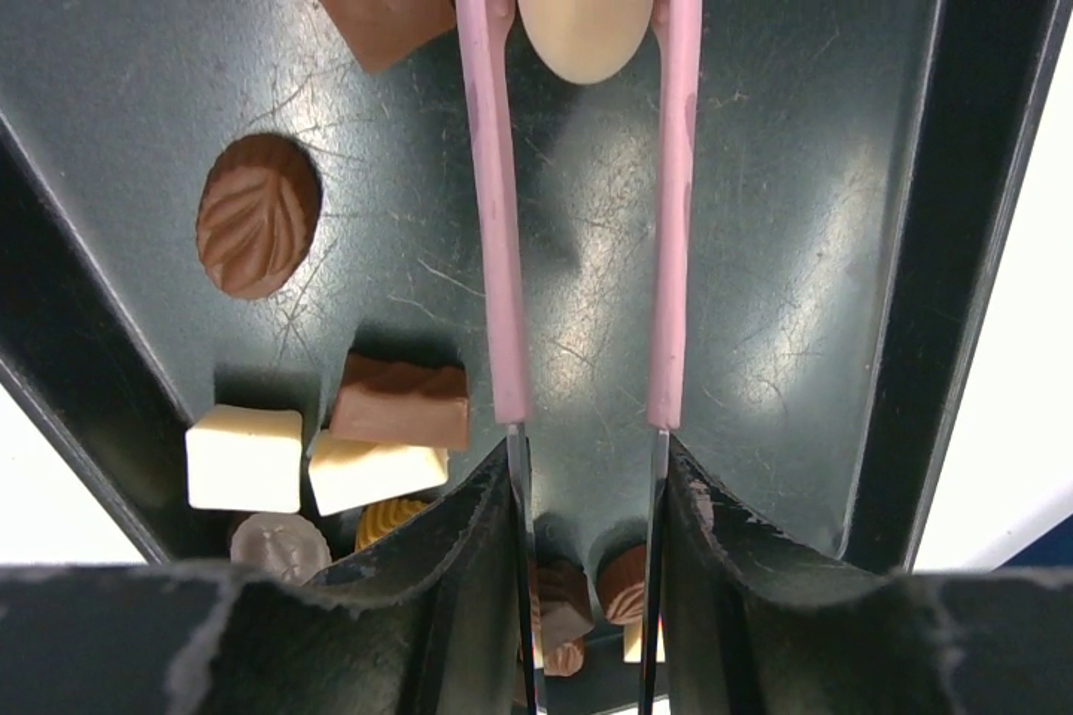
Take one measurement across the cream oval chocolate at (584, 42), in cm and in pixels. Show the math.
Physical size ≈ 2.1 cm
Opposite edges: (531, 42), (640, 42)
Size in the image = 640 - 531 = 109 px
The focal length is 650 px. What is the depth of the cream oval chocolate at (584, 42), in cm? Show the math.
Distance from the camera = focal length × physical size / size in the image = 650 × 2.1 / 109 = 12.5 cm
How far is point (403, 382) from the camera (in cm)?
17.0
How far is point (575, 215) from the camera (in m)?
0.167
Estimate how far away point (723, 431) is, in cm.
22.1
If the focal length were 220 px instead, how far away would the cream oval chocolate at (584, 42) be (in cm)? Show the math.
Distance from the camera = focal length × physical size / size in the image = 220 × 2.1 / 109 = 4.2 cm
